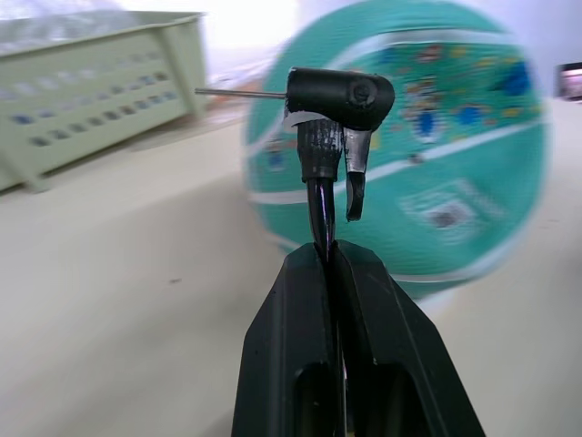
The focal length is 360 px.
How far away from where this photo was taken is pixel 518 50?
17.4 centimetres

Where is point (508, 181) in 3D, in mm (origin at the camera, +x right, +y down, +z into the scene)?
(113, -18, 180)

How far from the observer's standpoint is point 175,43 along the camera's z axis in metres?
0.386

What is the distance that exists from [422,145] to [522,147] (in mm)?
59

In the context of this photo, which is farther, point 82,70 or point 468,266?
point 82,70

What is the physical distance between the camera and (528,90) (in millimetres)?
181

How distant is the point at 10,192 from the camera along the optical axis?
0.319 metres

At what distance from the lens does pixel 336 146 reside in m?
0.094

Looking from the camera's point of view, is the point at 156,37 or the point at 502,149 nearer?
the point at 502,149

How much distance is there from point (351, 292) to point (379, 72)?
0.371ft

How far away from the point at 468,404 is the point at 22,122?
0.373 m

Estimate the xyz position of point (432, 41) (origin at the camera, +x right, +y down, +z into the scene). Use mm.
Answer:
(63, -78, 155)

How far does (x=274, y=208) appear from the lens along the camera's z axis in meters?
0.147

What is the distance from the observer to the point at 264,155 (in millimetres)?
146

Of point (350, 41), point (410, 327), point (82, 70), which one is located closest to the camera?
point (410, 327)

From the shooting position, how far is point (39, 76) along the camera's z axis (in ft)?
0.992

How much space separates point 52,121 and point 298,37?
0.911 ft
